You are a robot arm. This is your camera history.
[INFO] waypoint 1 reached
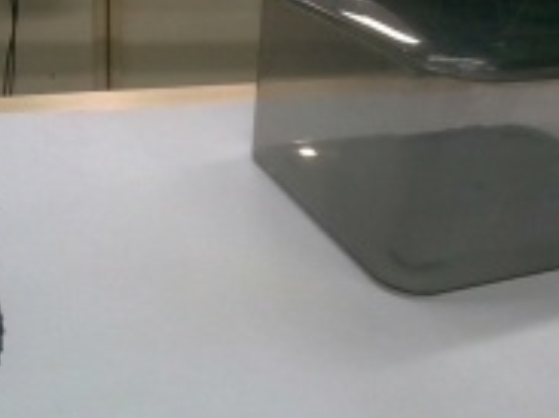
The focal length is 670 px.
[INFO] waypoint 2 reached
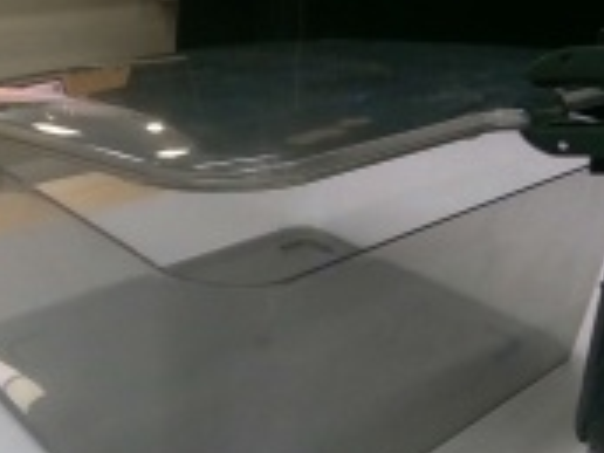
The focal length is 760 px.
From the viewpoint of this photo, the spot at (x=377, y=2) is 159 centimetres away.
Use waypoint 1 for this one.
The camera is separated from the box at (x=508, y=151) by 26 centimetres.
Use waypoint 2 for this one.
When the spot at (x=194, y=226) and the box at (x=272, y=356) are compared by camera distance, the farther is the spot at (x=194, y=226).
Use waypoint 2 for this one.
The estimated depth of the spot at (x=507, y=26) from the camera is 147 centimetres.
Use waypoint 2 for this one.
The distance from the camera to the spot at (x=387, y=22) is 160 centimetres.
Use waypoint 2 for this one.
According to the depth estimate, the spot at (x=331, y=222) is 44 centimetres from the camera.
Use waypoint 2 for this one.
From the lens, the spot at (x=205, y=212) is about 40 centimetres away.
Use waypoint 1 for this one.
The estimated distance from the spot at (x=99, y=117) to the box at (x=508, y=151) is 26 centimetres.
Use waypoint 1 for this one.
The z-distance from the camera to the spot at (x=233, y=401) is 22 centimetres.
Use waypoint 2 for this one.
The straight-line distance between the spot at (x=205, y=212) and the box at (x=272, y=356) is 22 centimetres.
